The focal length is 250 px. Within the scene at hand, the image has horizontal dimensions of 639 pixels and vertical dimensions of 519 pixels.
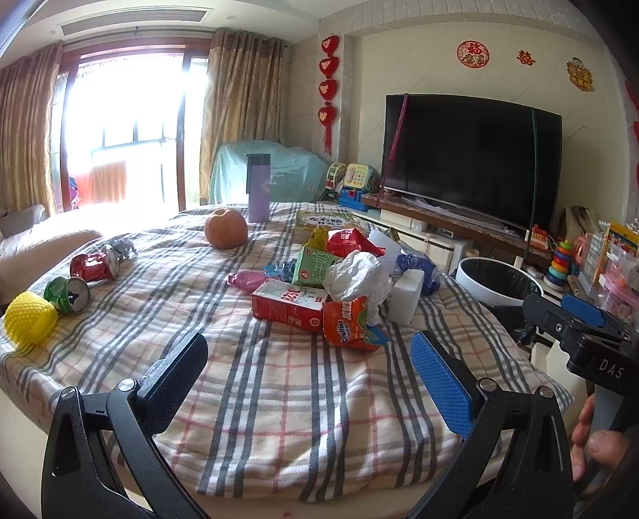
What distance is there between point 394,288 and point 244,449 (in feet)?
0.753

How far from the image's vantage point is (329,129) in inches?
78.76

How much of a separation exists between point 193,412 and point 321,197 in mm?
1987

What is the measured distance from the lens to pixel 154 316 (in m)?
0.270

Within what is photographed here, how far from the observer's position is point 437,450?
0.131 meters

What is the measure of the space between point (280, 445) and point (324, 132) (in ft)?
7.660

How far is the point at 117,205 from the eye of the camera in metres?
2.835

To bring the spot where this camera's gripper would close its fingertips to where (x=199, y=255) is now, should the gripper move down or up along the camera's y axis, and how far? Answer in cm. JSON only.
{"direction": "up", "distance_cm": 4.7}

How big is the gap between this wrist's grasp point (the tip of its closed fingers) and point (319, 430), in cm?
10.1

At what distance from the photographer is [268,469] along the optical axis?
0.411 feet

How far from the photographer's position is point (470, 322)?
283 millimetres

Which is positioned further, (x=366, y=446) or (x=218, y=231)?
(x=218, y=231)

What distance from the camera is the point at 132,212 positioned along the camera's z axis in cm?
300.9

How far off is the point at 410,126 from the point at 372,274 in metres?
1.566

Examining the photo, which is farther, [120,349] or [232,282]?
[232,282]

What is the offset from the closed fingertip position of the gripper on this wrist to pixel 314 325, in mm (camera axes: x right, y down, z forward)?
(8, 35, 134)

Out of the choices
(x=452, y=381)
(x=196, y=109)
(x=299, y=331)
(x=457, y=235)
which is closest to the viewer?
(x=452, y=381)

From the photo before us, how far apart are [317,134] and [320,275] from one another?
86.79 inches

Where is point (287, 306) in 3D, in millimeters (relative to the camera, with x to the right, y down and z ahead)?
(-22, 48, 270)

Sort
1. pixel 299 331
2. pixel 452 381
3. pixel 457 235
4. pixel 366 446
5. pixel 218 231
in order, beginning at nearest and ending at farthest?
pixel 452 381 < pixel 366 446 < pixel 299 331 < pixel 218 231 < pixel 457 235

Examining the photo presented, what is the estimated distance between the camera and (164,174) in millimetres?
3220

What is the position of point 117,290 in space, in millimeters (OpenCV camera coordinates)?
(-291, 44, 295)

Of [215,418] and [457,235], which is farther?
[457,235]

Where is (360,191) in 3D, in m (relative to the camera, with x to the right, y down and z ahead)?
(0.386, -0.515, 1.729)

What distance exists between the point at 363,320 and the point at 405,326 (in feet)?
0.257

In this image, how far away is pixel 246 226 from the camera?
515 mm

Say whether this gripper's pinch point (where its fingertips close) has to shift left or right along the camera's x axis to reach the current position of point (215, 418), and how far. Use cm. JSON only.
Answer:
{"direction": "left", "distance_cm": 7.5}
